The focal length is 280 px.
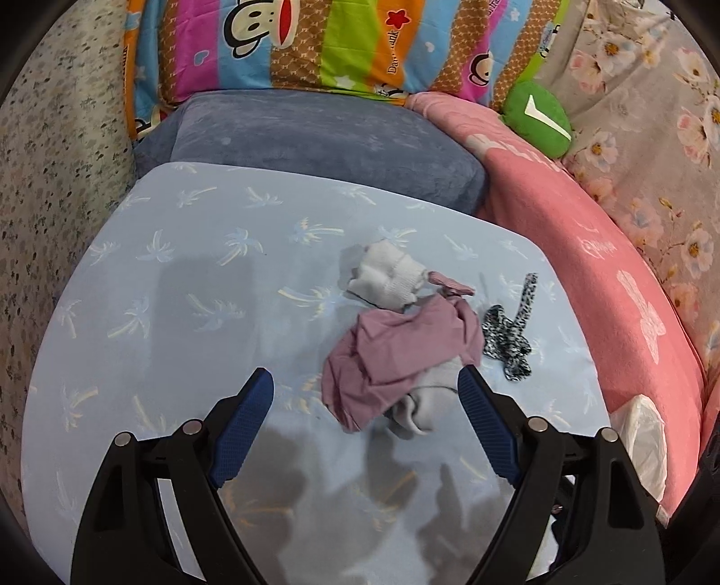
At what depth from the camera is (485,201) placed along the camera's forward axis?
654mm

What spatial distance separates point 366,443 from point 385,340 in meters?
0.08

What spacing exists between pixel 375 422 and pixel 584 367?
308 mm

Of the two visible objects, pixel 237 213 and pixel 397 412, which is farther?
pixel 237 213

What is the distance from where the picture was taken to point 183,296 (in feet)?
0.65

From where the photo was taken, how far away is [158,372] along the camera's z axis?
156 mm

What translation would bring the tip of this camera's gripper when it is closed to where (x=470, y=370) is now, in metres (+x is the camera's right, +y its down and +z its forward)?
(0.043, -0.003, -0.024)

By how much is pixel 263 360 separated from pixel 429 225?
0.843 feet

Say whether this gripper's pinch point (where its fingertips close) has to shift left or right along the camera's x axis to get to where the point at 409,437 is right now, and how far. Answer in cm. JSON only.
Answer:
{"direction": "right", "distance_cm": 3.2}

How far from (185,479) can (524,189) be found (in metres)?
0.69

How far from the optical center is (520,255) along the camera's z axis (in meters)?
0.38

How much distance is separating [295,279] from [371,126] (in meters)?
0.50

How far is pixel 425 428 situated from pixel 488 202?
0.65 metres

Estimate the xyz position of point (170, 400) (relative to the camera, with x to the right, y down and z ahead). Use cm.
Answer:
(-13.8, 7.4, 14.8)

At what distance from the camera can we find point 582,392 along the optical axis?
0.838 feet

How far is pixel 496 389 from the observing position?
0.23m

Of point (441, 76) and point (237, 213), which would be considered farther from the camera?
point (441, 76)

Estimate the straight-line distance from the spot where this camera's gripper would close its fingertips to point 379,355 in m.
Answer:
0.04

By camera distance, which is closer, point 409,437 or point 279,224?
point 409,437

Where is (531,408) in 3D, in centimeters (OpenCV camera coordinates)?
(16.6, 11.4, 22.5)

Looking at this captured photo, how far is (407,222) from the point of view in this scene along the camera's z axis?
1.085 ft

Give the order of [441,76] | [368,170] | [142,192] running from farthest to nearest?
[441,76], [368,170], [142,192]

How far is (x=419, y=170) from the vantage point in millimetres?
528

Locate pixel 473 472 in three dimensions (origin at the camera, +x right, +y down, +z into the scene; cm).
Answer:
(8.5, 14.2, 17.6)

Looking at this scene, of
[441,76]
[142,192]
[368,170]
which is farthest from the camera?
[441,76]

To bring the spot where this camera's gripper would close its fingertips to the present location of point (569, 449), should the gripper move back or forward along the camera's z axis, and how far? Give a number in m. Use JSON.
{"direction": "back", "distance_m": 0.070}

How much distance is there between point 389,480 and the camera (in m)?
0.16
